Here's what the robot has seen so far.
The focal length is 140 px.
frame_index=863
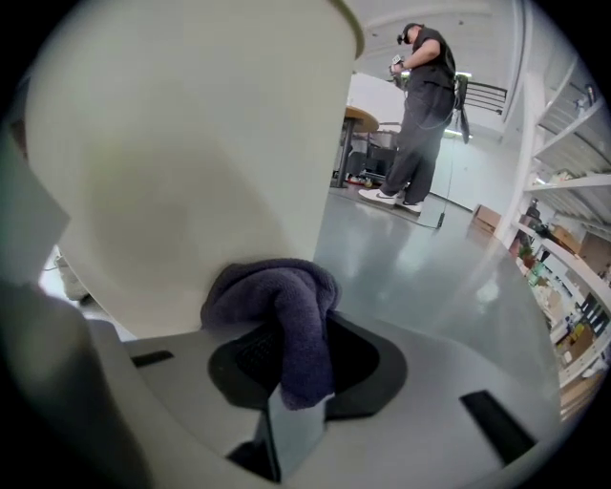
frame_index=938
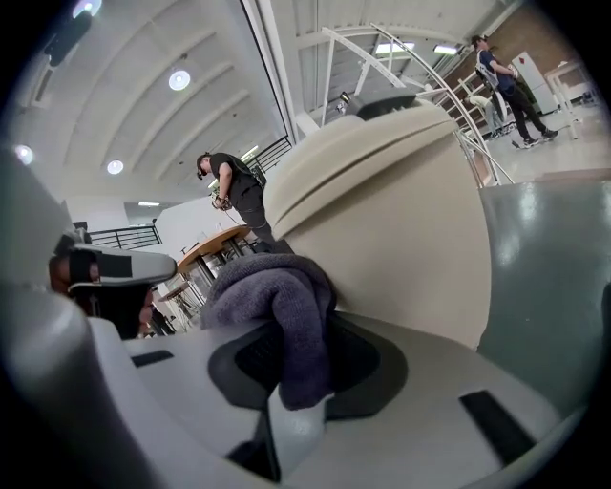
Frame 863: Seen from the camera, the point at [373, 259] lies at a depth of 438 mm.
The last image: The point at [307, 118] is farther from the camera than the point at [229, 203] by 1050 mm.
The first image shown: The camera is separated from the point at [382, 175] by 2203 mm.
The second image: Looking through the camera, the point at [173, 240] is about 3681 mm away.
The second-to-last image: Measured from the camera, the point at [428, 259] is 461 mm away.
